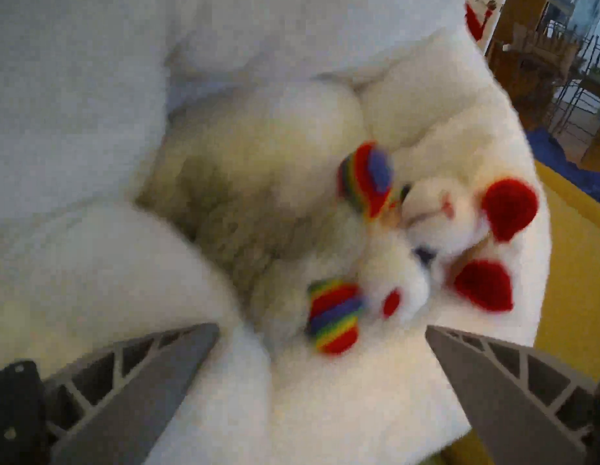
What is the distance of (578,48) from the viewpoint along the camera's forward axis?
2044 millimetres

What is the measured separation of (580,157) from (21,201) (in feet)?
11.79

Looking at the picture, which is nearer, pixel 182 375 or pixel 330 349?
pixel 182 375

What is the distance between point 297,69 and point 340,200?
9.5cm

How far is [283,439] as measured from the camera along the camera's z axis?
9.8 centimetres

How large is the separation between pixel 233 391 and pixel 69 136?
3.76 inches

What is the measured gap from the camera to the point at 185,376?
3.61 inches

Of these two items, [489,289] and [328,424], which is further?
[489,289]

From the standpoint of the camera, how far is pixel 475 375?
78 mm

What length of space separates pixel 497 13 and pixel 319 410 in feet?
8.39

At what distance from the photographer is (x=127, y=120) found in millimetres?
112

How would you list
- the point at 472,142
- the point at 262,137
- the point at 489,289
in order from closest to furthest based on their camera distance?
the point at 489,289 < the point at 262,137 < the point at 472,142

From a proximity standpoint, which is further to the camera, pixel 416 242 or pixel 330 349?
pixel 416 242

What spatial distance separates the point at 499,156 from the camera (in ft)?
0.91

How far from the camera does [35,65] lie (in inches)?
2.67

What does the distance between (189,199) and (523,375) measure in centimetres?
17.7

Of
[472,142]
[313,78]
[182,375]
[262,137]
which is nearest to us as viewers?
[182,375]

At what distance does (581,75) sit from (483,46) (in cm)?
116.7

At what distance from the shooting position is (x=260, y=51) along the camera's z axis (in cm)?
14.2

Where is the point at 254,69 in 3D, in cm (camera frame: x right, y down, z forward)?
(-2.4, -8.3, 15.9)

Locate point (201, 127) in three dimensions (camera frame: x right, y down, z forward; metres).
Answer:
(-0.079, -0.084, 0.252)

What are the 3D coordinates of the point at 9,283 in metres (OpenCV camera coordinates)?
(-0.086, 0.014, 0.082)

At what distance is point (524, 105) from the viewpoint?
3.05 metres
